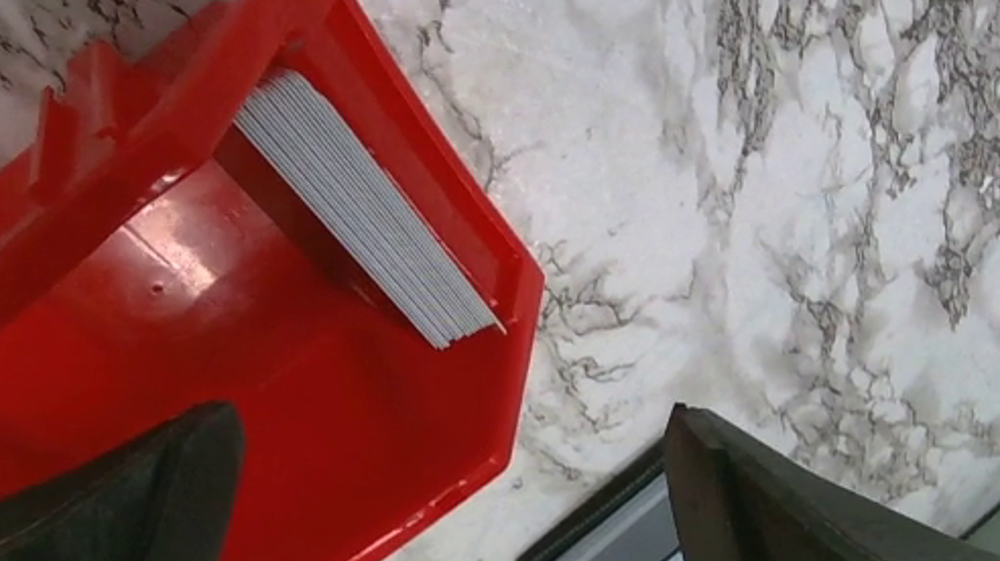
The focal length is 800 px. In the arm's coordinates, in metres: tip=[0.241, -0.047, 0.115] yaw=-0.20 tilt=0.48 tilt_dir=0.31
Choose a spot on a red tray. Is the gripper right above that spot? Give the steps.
Red tray: at (137, 275)
Going straight down, the gripper lands at: (363, 267)
Gap right in the picture ≈ -0.050 m
Gap up in the picture ≈ -0.021 m
Picture right, in the arm's axes = (cos(yaw), sin(yaw)) = (cos(-0.20), sin(-0.20)) = (0.980, -0.199)
Picture up, in the arm's axes = (-sin(yaw), cos(yaw)) = (0.199, 0.980)
Move = gap right × picture right + gap up × picture up = -0.050 × (0.980, -0.199) + (-0.021) × (0.199, 0.980) = (-0.053, -0.011) m
New position = tip + move = (0.241, -0.047) + (-0.053, -0.011) = (0.188, -0.058) m
Length of the move = √((-0.053)² + (-0.011)²) = 0.054 m
Lined up (within 0.02 m)? 0.054 ≥ 0.02, so no
